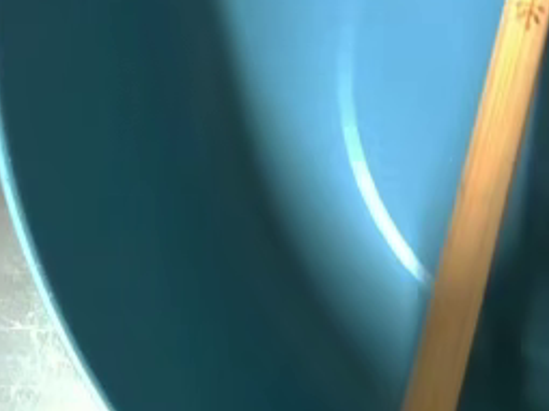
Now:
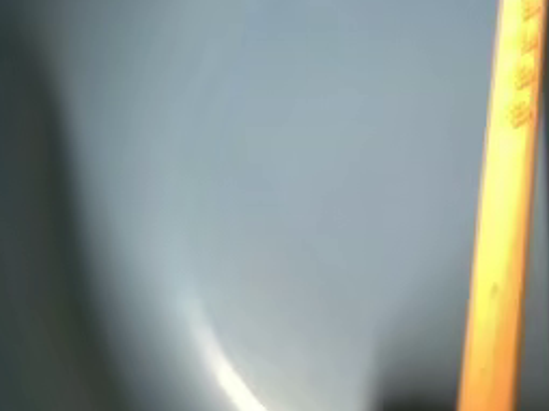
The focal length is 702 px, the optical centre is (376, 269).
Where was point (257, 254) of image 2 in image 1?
[342, 152]
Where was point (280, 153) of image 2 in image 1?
[358, 43]
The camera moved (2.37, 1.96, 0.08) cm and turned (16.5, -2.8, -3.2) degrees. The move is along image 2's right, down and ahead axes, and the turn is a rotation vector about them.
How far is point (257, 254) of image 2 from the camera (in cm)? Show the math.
Match in image 1: (342, 152)
Lens distortion: small
With the camera's turn undone = (342, 152) rotated by (-16.5, 2.8, 3.2) degrees = (378, 355)
Parallax in x = 378 − 257 = 121 px
Pixels from centre = 378 − 376 = 2 px
Depth = (focal length × move right − pixels from centre × move ahead) ÷ parallax = (702 × 2.37 − 2 × 0.08) ÷ 121 = (1663.74 − 0.16) ÷ 121 = 1663.58 ÷ 121 = 13.7 cm
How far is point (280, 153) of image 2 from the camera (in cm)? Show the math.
Match in image 1: (358, 43)
Lens distortion: small
With the camera's turn undone = (358, 43) rotated by (-16.5, 2.8, 3.2) degrees = (399, 253)
Parallax in x = 399 − 280 = 119 px
Pixels from centre = 399 − 376 = 23 px
Depth = (focal length × move right − pixels from centre × move ahead) ÷ parallax = (702 × 2.37 − 23 × 0.08) ÷ 119 = (1663.74 − 1.84) ÷ 119 = 1661.9 ÷ 119 = 14.0 cm
